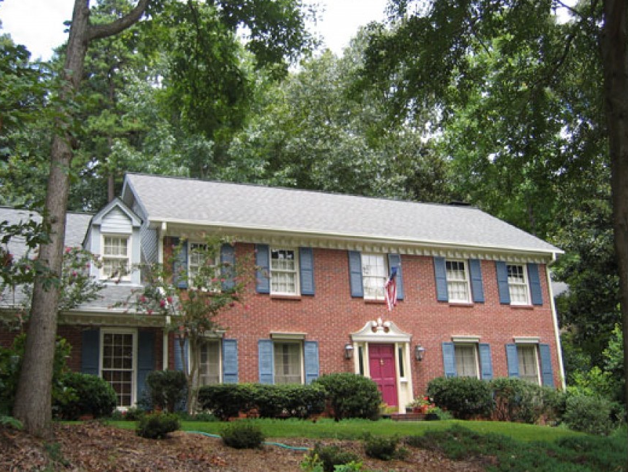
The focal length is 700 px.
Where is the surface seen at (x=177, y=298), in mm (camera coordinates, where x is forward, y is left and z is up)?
(17447, 3393, -1539)

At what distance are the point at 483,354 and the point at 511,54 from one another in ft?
32.8

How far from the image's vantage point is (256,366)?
1814 cm

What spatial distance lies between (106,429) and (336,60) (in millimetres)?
29031

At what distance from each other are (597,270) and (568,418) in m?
6.53

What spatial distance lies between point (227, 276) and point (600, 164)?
30.3ft

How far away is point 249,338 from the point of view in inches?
721

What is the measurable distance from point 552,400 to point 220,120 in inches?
489

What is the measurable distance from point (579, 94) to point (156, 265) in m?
10.1

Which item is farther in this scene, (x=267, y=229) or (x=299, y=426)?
(x=267, y=229)

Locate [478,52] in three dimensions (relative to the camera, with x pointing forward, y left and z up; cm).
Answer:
(1498, -351, 392)

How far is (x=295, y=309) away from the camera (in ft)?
63.1

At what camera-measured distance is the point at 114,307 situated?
15.9 meters

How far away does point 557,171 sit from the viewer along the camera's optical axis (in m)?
15.1

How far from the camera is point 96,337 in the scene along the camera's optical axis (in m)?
16.7

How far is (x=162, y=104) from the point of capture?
16.1 meters

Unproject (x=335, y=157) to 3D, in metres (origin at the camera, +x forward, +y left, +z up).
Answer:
(31.90, -0.97, 3.58)

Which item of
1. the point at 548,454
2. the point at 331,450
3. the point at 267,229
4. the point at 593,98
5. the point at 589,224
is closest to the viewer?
the point at 331,450

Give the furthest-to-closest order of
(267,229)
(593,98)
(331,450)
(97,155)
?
(97,155)
(267,229)
(593,98)
(331,450)

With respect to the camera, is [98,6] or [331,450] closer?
[331,450]

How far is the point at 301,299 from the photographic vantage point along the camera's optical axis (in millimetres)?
19347

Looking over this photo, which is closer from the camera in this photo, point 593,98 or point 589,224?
point 593,98

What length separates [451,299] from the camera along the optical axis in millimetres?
21626
